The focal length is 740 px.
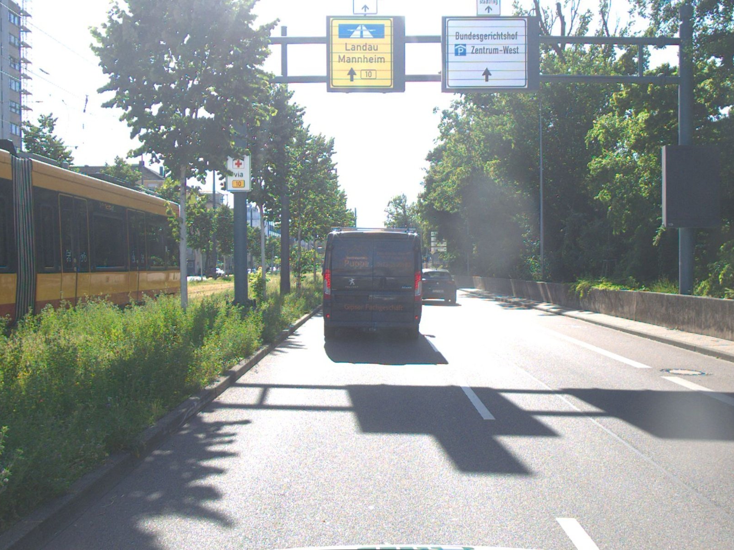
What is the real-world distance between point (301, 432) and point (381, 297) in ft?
25.4

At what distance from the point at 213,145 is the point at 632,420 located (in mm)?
8933

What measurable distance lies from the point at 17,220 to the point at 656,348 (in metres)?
12.1

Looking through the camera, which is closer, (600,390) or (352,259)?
(600,390)

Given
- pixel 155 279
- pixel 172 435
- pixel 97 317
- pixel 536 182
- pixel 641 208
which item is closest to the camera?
pixel 172 435

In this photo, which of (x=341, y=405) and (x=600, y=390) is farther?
(x=600, y=390)

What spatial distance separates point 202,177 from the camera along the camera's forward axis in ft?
44.3

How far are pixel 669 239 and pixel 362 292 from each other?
14.5 meters

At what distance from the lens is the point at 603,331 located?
17.5m

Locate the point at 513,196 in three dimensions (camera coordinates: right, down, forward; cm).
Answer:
(894, -455, 4506)

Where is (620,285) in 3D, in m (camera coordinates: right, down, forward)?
(7.51, 0.30, 21.84)

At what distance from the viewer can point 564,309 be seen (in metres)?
24.7

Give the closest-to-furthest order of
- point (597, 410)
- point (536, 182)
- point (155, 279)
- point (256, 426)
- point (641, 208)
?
1. point (256, 426)
2. point (597, 410)
3. point (155, 279)
4. point (641, 208)
5. point (536, 182)

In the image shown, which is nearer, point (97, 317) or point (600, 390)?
point (600, 390)

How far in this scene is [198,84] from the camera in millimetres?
12430

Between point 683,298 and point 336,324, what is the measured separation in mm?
8459

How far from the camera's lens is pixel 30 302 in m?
13.9

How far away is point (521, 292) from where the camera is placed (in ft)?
118

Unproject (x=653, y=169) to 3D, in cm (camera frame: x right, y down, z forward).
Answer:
(836, -294, 2152)

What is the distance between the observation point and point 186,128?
42.3ft

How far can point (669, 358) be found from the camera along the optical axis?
12509 mm

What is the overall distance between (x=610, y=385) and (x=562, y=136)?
2683cm

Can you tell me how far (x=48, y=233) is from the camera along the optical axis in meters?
14.7
